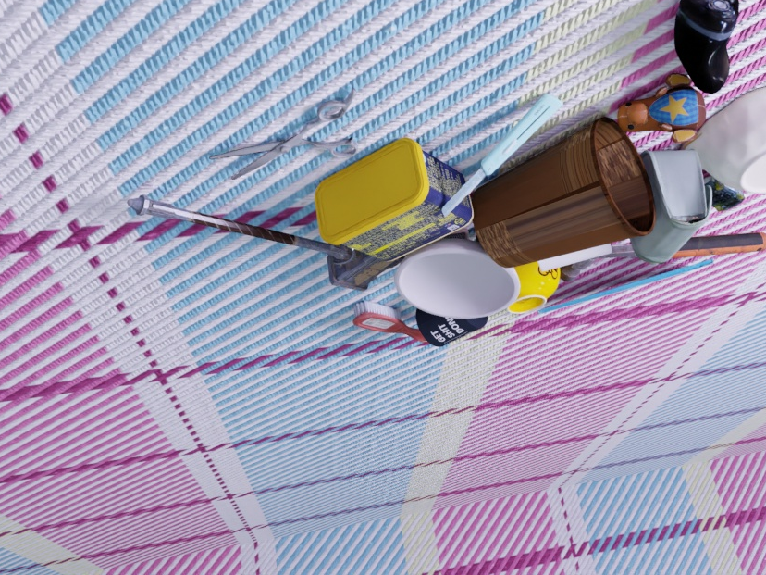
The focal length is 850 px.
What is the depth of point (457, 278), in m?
1.00
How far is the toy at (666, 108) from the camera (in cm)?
89.6
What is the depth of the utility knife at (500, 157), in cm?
85.9
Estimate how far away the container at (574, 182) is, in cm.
93.1
